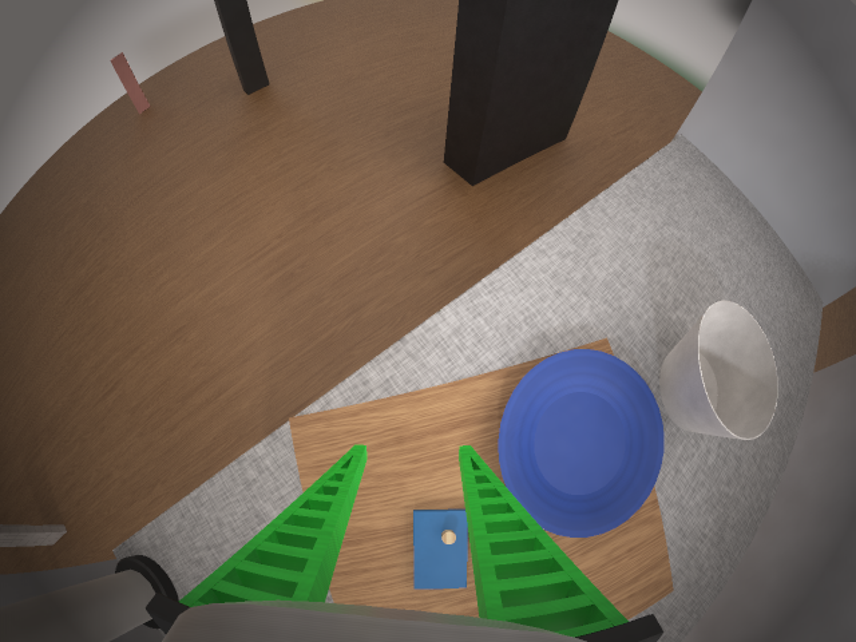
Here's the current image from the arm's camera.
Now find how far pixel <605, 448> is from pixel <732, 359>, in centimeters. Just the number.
21.5
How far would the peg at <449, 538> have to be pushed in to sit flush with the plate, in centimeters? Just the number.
1.0
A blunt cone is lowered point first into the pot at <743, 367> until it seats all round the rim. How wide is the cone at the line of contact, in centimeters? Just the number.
14.7
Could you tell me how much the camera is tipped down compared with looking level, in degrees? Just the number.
67
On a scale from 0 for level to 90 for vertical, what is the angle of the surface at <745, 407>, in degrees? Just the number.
76
